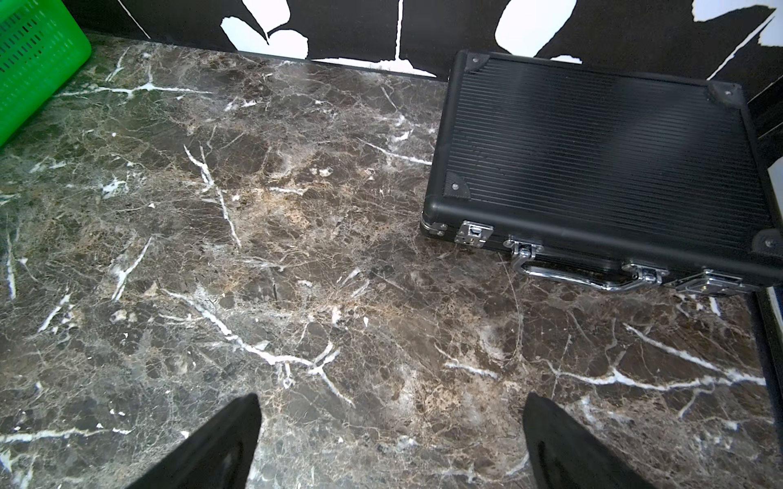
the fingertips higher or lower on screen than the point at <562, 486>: higher
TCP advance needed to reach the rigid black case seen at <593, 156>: 20.7 centimeters
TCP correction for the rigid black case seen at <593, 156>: 19.2 centimeters right and 4.7 centimeters up
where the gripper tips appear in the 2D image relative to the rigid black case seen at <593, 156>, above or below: below
